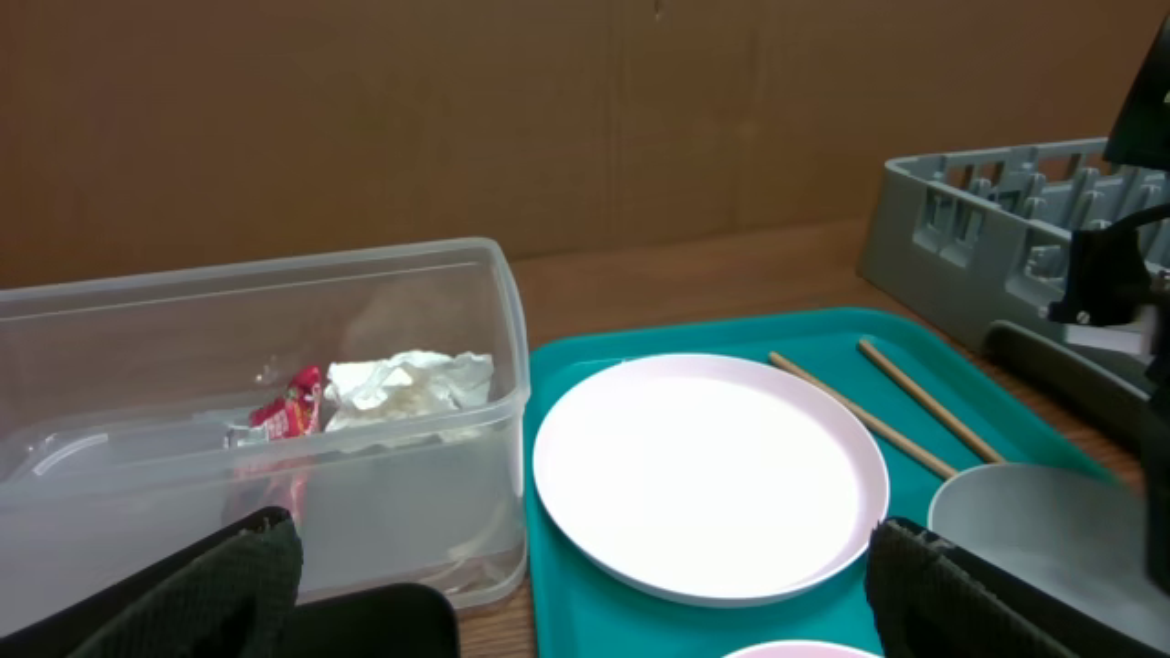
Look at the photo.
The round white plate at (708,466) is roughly 18 cm across.
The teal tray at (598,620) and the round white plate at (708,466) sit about 11 cm from each other.
